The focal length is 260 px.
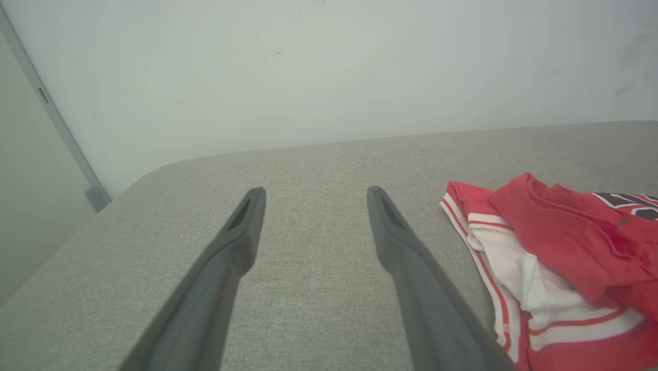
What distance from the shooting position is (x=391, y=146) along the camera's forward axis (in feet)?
1.491

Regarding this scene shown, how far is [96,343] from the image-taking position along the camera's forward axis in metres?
0.206

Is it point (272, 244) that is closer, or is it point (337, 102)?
point (272, 244)

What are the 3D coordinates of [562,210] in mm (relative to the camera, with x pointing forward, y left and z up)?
(187, -174, -19)

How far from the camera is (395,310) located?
8.15 inches

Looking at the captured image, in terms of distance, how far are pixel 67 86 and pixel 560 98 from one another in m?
1.268

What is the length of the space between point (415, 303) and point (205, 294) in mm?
53

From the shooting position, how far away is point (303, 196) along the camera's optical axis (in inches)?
13.37

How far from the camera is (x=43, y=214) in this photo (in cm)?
60.0

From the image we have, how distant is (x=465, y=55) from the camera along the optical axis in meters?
0.578

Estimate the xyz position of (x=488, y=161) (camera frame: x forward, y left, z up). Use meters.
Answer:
(0.370, -0.232, 0.036)

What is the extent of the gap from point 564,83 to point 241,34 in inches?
31.01

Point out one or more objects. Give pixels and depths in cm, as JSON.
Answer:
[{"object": "garment", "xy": [568, 247], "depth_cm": 17.9}]

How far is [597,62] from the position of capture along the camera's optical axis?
577mm

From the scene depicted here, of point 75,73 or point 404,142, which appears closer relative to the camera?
point 404,142

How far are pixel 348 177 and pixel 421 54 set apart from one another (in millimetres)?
403

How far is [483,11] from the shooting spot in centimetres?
53.2

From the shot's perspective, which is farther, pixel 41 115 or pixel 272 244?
pixel 41 115
